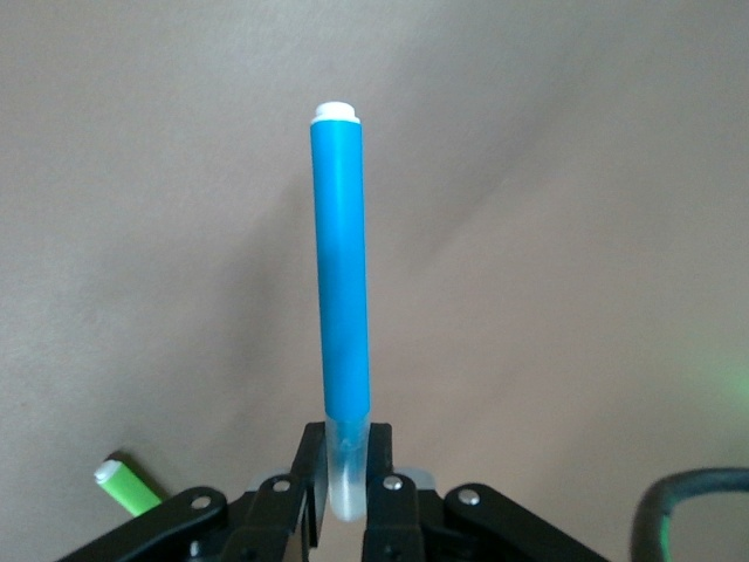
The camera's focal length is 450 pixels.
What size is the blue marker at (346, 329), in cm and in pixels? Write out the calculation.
Actual size ≈ 12.8 cm
Edges: (334, 102), (356, 518)
Size in the image = √((356 - 334)² + (518 - 102)²) = 417 px
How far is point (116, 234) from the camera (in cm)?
24.2
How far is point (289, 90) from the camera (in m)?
0.25
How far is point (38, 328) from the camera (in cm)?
24.2
